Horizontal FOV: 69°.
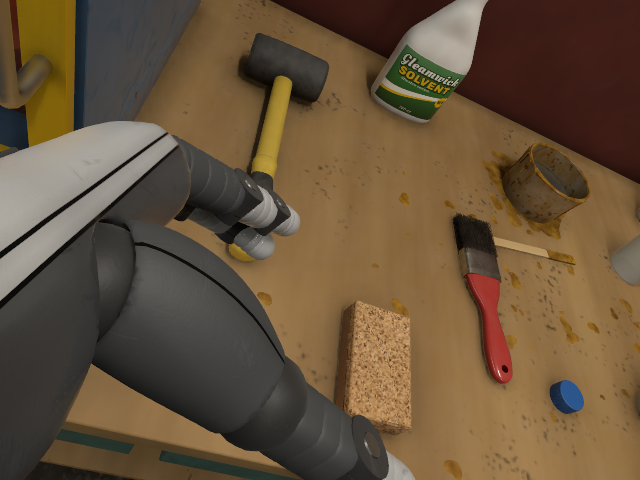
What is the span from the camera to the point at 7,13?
201 mm

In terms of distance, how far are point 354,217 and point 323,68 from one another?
199mm

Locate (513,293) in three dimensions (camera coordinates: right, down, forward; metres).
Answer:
(0.249, 0.069, 0.597)

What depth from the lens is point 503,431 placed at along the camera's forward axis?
47.4 centimetres

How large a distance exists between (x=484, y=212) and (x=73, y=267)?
659mm

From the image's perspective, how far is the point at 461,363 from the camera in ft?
1.638

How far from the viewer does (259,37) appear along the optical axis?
0.571 meters

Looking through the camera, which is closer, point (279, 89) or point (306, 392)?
point (306, 392)

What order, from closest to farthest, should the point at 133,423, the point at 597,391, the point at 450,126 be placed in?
the point at 133,423, the point at 597,391, the point at 450,126

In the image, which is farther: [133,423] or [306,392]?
[133,423]

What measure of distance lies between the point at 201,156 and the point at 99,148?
0.050 m

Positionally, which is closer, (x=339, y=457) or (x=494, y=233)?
(x=339, y=457)

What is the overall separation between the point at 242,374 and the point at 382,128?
2.038 ft

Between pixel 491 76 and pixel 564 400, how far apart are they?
0.541m

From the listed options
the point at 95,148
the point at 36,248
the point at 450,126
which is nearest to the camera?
the point at 36,248

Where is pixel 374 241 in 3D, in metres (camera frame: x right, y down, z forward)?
(0.064, 0.002, 0.544)

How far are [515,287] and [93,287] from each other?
0.609 metres

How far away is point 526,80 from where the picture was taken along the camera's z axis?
798 mm

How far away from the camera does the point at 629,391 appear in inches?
23.17

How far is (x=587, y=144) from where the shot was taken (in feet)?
2.912

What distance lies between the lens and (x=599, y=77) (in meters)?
0.780

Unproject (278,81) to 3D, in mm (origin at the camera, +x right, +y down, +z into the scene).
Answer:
(-51, -196, 576)

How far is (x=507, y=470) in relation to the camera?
1.481 ft
